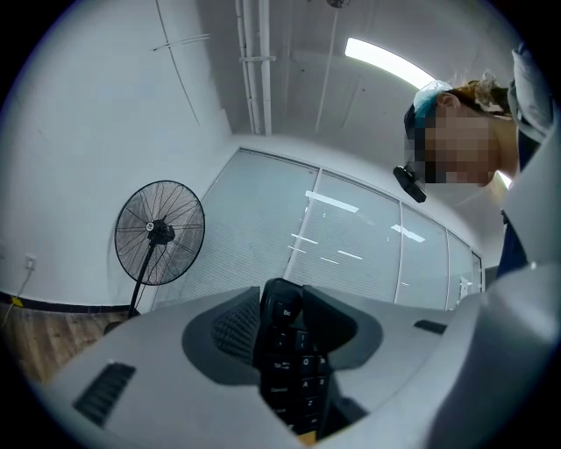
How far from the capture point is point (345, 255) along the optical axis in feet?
3.549

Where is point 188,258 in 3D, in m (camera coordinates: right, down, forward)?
(-0.714, 0.256, 0.878)

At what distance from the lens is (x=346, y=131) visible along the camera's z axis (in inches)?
69.01

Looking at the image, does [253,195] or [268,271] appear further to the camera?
[253,195]

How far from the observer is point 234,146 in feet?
5.030

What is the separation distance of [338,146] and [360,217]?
1.069 metres

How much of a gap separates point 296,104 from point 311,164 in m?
1.202

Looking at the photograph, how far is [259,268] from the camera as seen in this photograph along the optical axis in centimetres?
103.1

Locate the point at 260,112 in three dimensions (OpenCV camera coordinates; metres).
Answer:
(-0.264, -1.404, 1.349)

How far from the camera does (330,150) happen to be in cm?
154.5

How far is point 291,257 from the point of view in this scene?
3.505ft

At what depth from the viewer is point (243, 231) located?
113.9cm

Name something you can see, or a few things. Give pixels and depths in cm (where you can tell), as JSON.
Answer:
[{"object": "black keys", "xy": [294, 368]}, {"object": "standing fan", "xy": [159, 231], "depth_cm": 73.7}]

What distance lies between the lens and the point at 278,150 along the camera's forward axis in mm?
1508

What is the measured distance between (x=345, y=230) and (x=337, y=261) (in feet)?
1.029

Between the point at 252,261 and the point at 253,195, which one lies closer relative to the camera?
the point at 252,261

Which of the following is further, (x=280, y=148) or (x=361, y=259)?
(x=280, y=148)

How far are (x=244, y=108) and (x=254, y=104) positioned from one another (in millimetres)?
492
